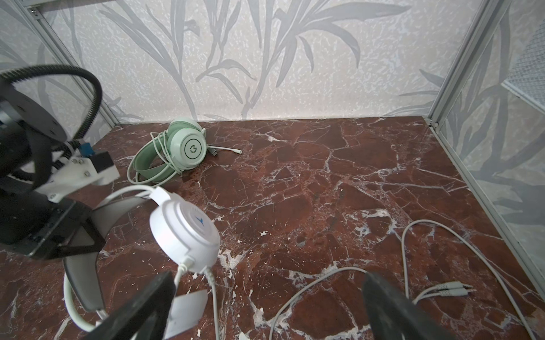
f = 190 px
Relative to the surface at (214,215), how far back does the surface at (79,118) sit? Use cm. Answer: 30.1
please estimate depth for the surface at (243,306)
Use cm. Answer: 30.6
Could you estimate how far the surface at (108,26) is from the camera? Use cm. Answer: 59.2
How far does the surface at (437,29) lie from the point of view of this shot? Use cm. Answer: 46.2
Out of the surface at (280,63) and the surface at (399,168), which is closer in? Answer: surface at (399,168)
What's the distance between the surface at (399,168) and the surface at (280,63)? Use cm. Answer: 42.1
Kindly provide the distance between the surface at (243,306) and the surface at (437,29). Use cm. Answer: 70.6
